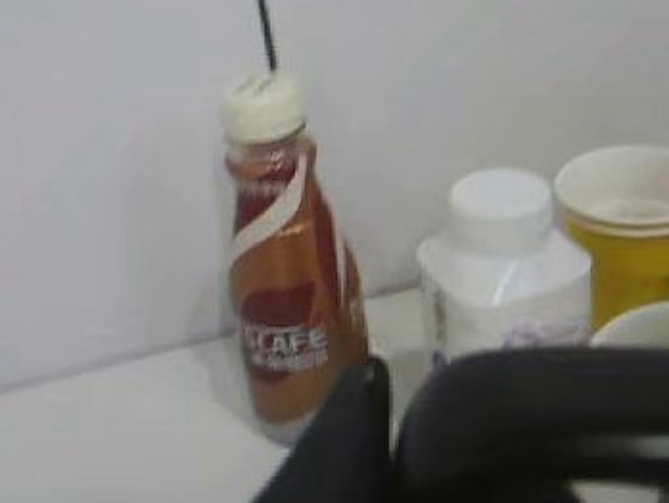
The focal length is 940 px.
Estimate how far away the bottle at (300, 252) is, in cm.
38.6
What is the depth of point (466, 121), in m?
0.496
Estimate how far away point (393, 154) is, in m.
0.491
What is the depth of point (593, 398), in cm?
8.2
